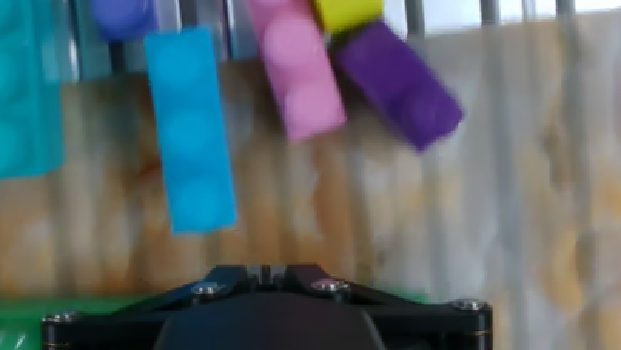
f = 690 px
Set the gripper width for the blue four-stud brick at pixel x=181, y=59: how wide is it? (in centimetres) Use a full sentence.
Width-wise, the blue four-stud brick at pixel x=181, y=59 comes in at 3.0 centimeters.

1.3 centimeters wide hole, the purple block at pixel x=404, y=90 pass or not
nope

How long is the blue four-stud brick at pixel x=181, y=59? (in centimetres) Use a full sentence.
The longest side of the blue four-stud brick at pixel x=181, y=59 is approximately 9.3 centimeters.

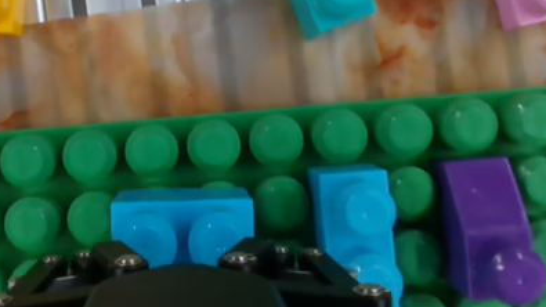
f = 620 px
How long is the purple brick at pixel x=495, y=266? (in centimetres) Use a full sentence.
The longest side of the purple brick at pixel x=495, y=266 is approximately 6.6 centimeters.

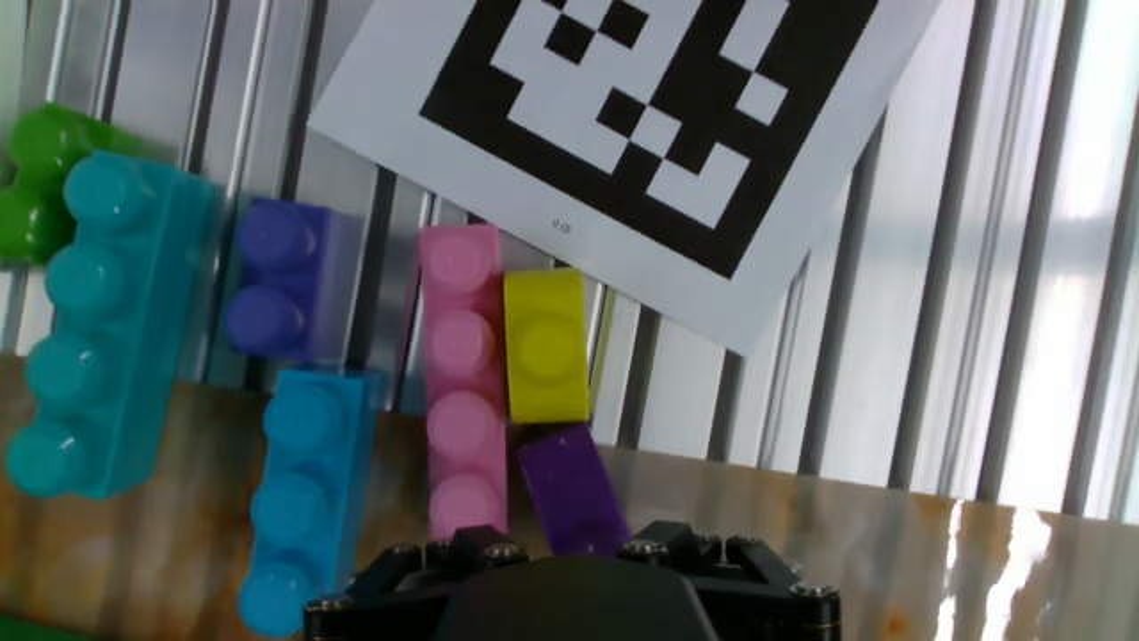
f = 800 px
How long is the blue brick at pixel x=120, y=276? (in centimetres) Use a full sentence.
The longest side of the blue brick at pixel x=120, y=276 is approximately 12.2 centimeters.

